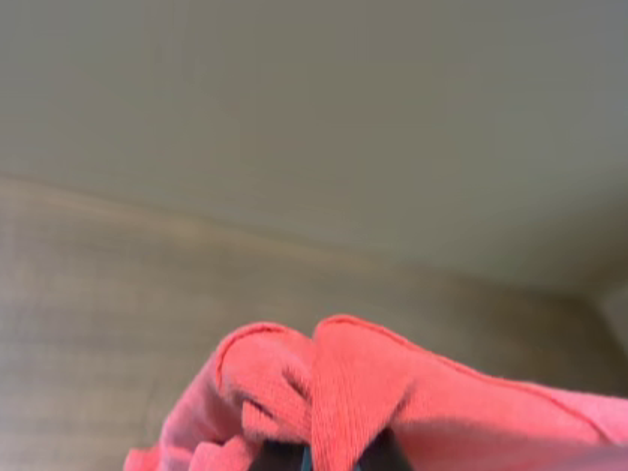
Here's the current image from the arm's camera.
Pixel (336, 11) lies at roughly 53 cm from the camera.
Along the camera's viewing axis, pixel (72, 123) is 61 cm out.
Depth-wise, pixel (523, 279) exceeds pixel (504, 174) by 21 cm.
The scene depth at pixel (435, 314) is 81 cm.
The camera sees pixel (56, 107) at a depth of 59 cm.
The scene depth at pixel (475, 195) is 77 cm.
The distance of pixel (435, 314) from pixel (523, 279) is about 26 cm.
